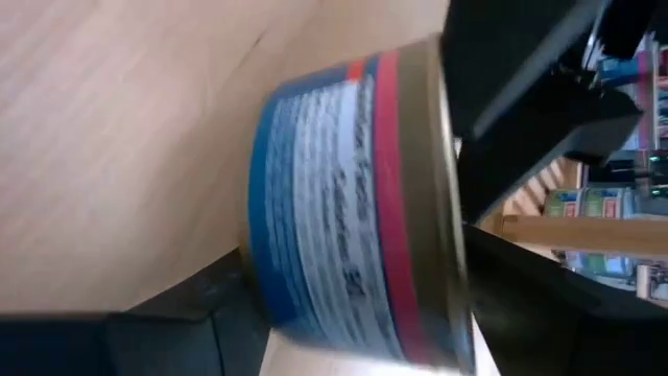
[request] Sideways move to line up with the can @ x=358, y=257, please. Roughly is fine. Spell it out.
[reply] Left by five millimetres
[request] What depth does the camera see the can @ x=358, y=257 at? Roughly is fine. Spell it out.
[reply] Seventy-two millimetres
